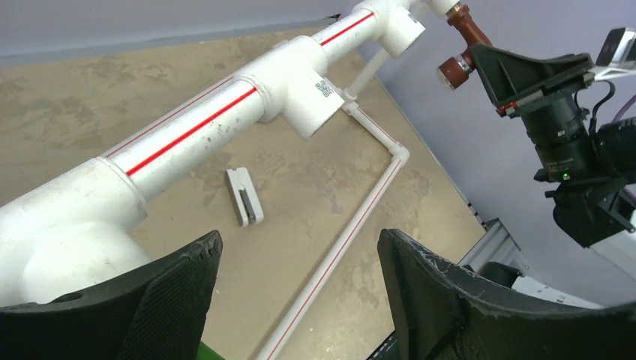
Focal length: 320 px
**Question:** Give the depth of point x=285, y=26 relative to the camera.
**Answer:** 81.6 centimetres.

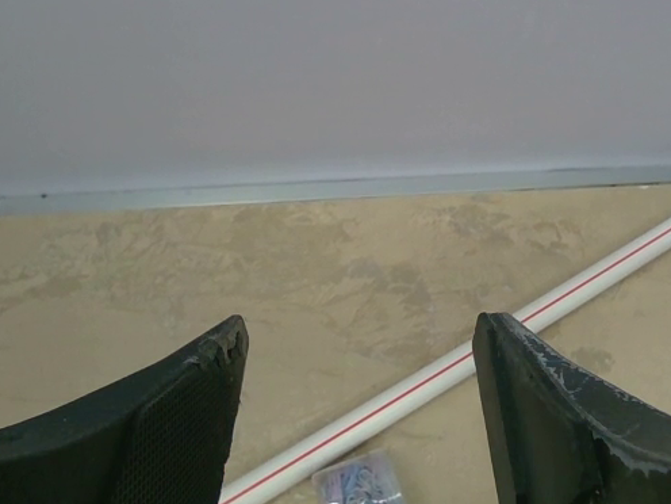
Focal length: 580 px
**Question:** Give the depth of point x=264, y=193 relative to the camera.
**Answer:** 58.9 centimetres.

